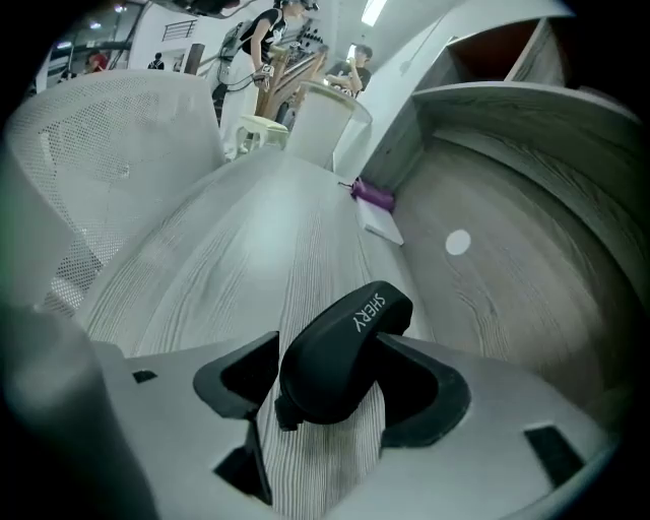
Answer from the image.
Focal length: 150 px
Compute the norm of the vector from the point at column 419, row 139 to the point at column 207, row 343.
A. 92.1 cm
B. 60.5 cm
B.
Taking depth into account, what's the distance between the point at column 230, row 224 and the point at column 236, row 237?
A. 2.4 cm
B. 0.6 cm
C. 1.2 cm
A.
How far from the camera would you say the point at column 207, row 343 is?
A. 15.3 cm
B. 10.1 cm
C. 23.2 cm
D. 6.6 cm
B.
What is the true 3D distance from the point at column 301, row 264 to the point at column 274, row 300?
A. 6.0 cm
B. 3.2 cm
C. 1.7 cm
A.
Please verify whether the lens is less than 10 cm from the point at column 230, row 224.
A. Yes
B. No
B.
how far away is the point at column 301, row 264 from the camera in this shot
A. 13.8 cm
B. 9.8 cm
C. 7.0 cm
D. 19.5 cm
D.
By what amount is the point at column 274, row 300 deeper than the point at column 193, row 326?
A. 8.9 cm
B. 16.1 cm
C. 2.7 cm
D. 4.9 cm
D.
